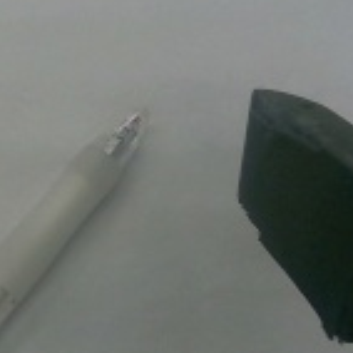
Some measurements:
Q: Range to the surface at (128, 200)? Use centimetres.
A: 13.5 centimetres, roughly.
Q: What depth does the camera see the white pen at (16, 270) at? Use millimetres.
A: Approximately 123 millimetres.
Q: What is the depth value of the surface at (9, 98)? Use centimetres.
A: It's roughly 14.0 centimetres from the lens.
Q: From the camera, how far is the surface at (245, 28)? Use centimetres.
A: 15.7 centimetres or so.
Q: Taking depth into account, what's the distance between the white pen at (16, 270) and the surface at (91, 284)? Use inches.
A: I get 0.7 inches.
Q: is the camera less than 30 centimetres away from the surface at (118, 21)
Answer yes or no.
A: Yes.
